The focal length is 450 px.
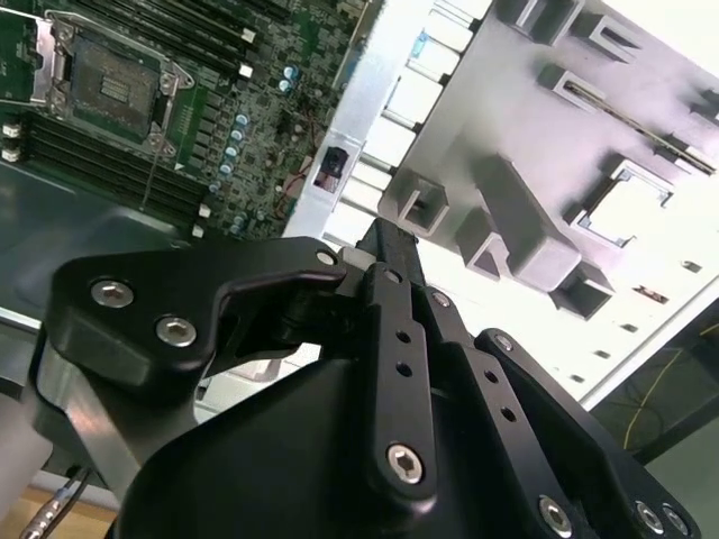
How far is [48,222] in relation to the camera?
0.319 metres

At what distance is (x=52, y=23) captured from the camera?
0.955 ft

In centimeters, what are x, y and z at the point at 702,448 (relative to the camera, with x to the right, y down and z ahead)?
(130.0, 68.4, 165.8)

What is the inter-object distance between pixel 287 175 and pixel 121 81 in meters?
0.133

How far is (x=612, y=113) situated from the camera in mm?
326

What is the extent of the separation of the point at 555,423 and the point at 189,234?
1.116 feet

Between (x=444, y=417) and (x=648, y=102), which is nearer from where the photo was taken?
(x=444, y=417)

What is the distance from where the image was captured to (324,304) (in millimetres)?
109

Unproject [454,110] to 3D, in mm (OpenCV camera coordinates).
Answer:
(73, -118, 333)

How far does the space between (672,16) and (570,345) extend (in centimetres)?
29.6

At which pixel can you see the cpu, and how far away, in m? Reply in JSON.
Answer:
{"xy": [622, 203], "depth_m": 0.349}

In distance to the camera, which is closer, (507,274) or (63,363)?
(63,363)

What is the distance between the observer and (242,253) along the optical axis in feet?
0.325

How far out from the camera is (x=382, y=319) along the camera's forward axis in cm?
9.5

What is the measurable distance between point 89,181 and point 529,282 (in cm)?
34.1

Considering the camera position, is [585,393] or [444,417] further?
[585,393]

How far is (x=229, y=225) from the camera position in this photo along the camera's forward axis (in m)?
0.376

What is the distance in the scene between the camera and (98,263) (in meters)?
0.077
